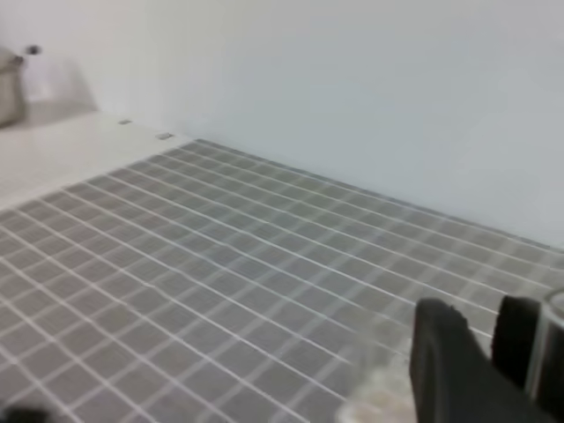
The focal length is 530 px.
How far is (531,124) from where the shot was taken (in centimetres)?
62.7

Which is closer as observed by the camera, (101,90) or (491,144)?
(491,144)

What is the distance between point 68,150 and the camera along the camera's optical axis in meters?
0.98

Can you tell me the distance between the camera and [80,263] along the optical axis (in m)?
0.64

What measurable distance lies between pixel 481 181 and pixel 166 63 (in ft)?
2.00

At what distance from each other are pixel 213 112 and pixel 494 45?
0.50m

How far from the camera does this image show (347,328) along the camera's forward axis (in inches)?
20.87

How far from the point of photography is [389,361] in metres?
0.49

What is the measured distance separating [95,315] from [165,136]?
55.2 cm

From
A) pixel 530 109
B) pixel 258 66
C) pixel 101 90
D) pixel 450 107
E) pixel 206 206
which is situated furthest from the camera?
pixel 101 90

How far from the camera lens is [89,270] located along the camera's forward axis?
629 mm

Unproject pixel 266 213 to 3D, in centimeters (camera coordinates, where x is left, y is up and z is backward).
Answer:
(0.8, 1.9, -74.6)

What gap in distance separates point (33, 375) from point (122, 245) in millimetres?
229

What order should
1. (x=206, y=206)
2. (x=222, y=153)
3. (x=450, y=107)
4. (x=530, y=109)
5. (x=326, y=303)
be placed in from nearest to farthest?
(x=326, y=303) < (x=530, y=109) < (x=450, y=107) < (x=206, y=206) < (x=222, y=153)

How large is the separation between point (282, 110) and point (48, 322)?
488 mm

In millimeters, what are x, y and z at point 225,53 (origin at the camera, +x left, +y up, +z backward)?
(79, 288, -892)

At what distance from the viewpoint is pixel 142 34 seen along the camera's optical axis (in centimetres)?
101.2

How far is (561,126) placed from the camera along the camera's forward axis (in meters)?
0.61

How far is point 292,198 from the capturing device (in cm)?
78.8

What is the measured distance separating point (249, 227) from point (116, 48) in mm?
585

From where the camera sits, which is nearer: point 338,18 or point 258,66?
point 338,18

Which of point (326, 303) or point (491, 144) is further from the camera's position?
point (491, 144)

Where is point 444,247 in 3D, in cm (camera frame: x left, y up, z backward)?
(-21.3, -2.5, -66.6)
